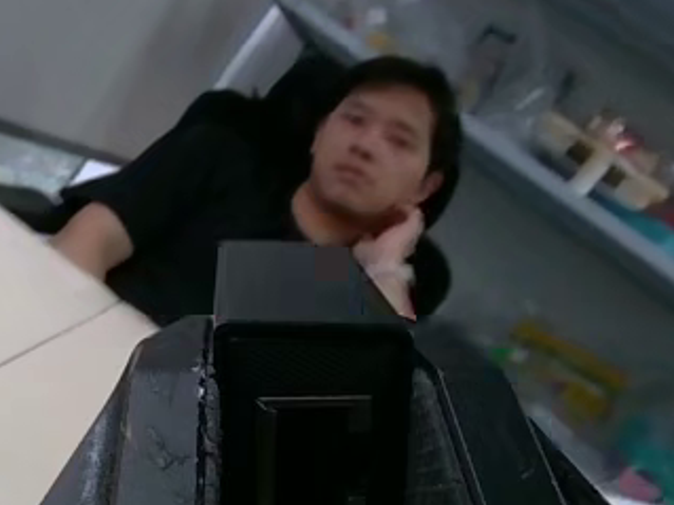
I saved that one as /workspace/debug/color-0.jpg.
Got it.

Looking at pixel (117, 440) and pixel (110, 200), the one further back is pixel (110, 200).
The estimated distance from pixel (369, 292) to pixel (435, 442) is 2.4 centimeters.
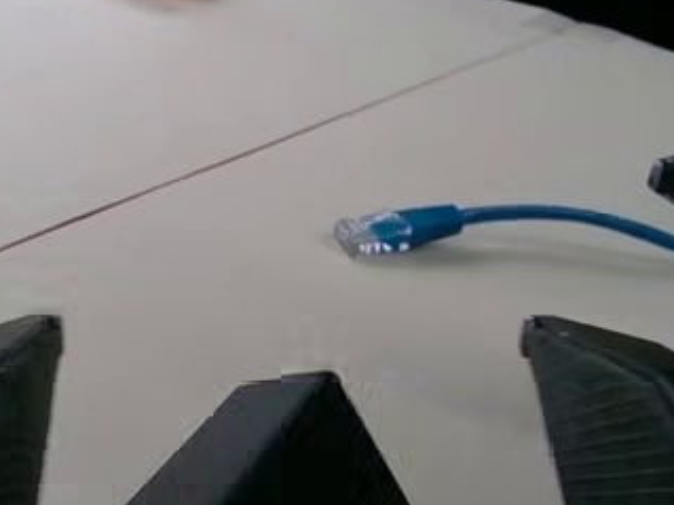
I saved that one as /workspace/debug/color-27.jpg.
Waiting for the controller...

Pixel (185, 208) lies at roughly 24.0 centimeters from the camera.
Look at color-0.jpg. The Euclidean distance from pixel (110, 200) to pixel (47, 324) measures 41.8 centimeters.
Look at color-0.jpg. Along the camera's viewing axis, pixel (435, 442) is 7.5 centimeters out.
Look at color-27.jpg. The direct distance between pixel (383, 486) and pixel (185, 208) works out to 14.3 centimeters.
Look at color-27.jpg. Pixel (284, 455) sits 10.0 centimeters from the camera.
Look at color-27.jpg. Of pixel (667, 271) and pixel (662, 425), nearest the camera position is pixel (662, 425).
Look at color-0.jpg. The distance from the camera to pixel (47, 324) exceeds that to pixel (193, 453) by 47.8 centimeters.
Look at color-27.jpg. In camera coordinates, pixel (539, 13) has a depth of 67.1 centimeters.
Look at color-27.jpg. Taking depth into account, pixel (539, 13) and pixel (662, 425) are 63.8 centimeters apart.
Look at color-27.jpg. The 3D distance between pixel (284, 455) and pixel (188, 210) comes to 14.9 centimeters.
